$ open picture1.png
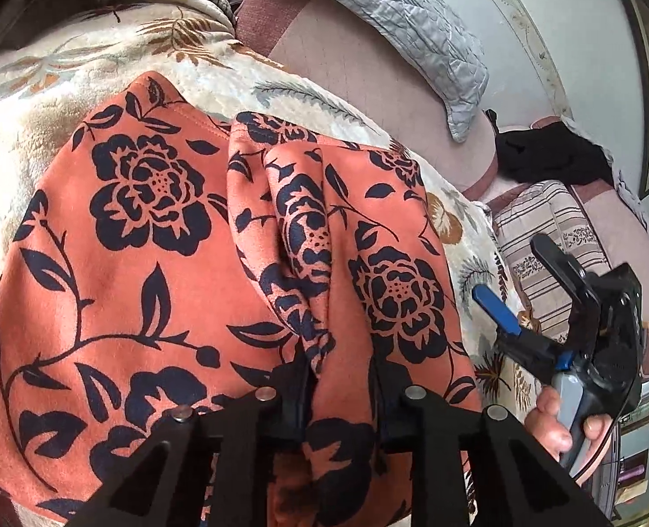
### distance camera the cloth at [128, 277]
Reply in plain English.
I'd say 0.094 metres.

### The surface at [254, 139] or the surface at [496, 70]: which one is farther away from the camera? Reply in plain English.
The surface at [496, 70].

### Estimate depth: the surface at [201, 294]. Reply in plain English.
The depth is 0.115 metres.

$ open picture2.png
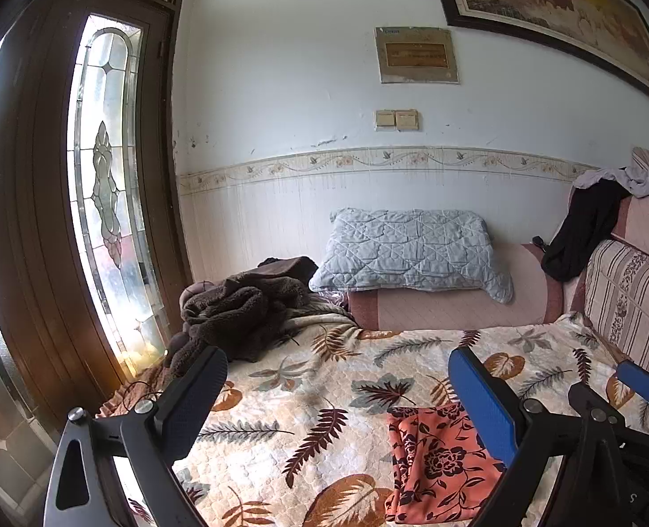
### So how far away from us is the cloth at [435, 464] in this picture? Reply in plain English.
The cloth at [435, 464] sits about 0.320 metres away.

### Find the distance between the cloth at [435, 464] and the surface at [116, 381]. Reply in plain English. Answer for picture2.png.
I'd say 1.090 metres.

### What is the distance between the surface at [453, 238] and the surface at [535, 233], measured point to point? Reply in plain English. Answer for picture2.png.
Roughly 0.514 metres.

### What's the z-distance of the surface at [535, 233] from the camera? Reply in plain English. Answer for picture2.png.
Roughly 0.914 metres.

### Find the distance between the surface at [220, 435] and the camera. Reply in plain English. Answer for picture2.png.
Looks like 0.445 metres.

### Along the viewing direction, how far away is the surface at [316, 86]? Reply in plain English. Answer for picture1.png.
0.380 metres or so.

